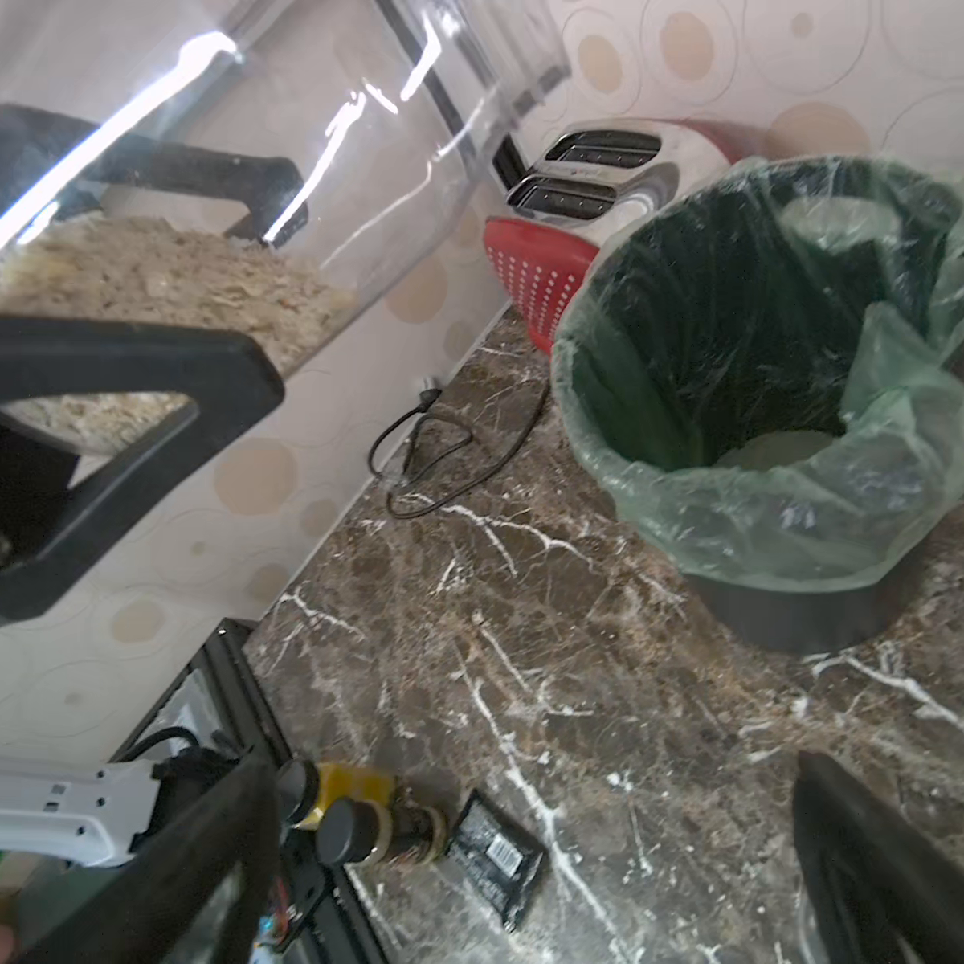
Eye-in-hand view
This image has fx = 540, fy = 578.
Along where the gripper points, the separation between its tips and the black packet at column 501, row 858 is 18.8 cm.
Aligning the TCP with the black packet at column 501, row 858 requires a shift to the left.
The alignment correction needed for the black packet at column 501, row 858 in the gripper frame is 2.7 cm left and 34.3 cm down.
